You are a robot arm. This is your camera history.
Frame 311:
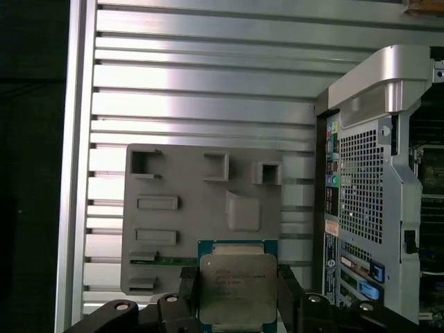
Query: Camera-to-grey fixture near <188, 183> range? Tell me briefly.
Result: About 384 millimetres.
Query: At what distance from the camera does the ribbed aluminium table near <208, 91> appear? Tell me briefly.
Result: Looks like 396 millimetres.
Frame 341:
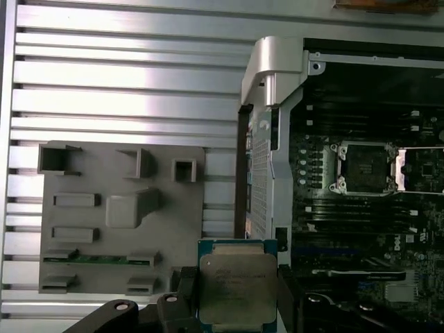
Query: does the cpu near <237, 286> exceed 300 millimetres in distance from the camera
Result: no
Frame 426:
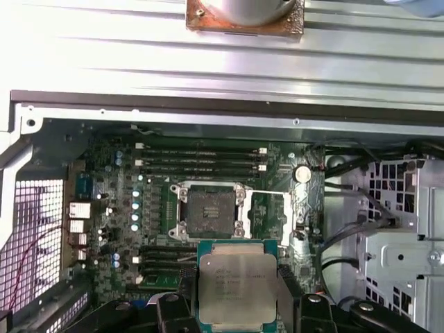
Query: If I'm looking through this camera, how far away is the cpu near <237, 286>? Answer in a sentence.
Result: It's about 149 millimetres away.
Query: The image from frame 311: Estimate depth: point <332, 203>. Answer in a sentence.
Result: The depth is 359 millimetres.
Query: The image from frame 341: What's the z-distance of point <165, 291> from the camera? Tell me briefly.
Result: Approximately 379 millimetres.
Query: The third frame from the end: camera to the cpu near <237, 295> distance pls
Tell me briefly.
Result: Around 149 millimetres.
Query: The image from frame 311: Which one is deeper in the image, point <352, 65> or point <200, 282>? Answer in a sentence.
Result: The farther one is point <352, 65>.
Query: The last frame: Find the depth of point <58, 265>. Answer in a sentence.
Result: It's 296 millimetres away.
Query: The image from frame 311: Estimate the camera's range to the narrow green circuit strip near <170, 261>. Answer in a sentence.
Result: It's 368 millimetres away.
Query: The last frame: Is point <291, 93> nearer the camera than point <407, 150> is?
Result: no
